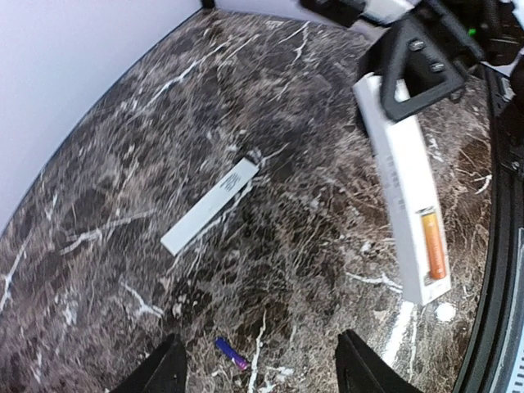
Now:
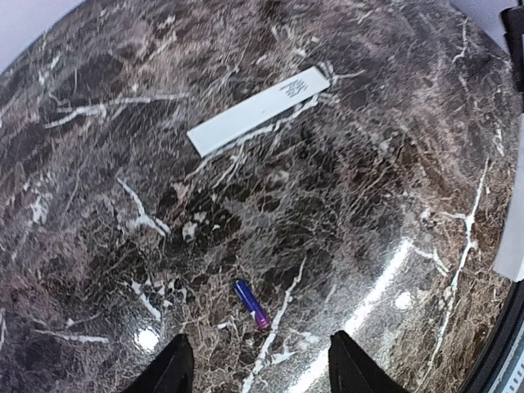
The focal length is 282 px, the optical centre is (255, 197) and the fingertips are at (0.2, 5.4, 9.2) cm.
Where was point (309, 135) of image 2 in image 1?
[250, 216]
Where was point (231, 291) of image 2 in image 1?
[215, 347]
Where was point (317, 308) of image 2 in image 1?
[284, 347]
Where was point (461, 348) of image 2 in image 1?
[441, 349]
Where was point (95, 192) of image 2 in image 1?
[107, 296]
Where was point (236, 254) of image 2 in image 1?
[213, 319]
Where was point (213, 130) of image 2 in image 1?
[178, 233]
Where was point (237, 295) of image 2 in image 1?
[220, 349]
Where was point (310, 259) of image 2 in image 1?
[269, 311]
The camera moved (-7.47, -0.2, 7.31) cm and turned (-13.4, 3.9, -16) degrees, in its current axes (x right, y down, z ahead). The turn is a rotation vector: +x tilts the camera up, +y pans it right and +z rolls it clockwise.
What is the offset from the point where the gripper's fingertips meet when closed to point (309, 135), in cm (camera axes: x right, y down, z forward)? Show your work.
Same point in image 1: (250, 216)
Lens distortion: small
With the camera's turn undone = (250, 216) rotated by (13.4, -3.9, 16) degrees = (235, 145)
Shift in x = 235 - 309 = -74 px
Pixels from centre = 235 - 255 = -20 px
Depth = (focal length * move right - pixels from centre * move ahead) / shift = (282 * (-7.47) - (-20) * 7.31) / (-74) = (-2106.54 - (-146.2)) / (-74) = -1960.34 / (-74) = 26.5 cm
Right of the camera ≈ 5.3 cm
Down from the camera ≈ -6.0 cm
Offset = (right, down, depth) - fingertips = (5.3, -6.0, 26.5) - (0.2, 5.4, 9.2) = (5.1, -11.4, 17.3) cm
Between the fingers? no
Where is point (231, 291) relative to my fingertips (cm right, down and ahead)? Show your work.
Same point in image 1: (215, 347)
Lens distortion: too large to triangulate
Estimated depth ≈ 21.8 cm
Right of the camera ≈ -1.9 cm
Down from the camera ≈ 7.6 cm
Offset = (right, down, depth) - fingertips = (-1.9, 7.6, 21.8) - (0.2, 5.4, 9.2) = (-2.1, 2.2, 12.6) cm
Between the fingers? no
